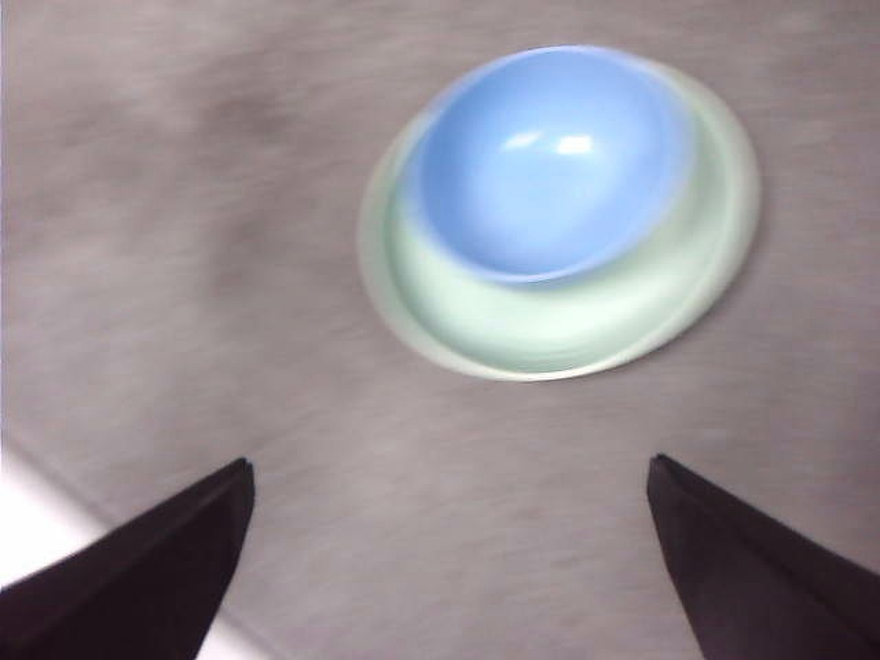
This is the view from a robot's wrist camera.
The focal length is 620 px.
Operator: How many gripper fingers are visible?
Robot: Two fingers
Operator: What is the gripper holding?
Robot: Nothing
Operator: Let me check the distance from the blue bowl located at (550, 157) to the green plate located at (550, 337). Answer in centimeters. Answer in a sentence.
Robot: The green plate located at (550, 337) lies at a distance from the blue bowl located at (550, 157) of about 11.6 centimeters.
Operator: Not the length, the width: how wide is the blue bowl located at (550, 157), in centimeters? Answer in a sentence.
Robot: In reality, the blue bowl located at (550, 157) is 13.6 centimeters wide.
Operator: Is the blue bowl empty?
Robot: Yes, it's empty
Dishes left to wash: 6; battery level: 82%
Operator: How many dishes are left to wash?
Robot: There are 6 dishes left to wash.
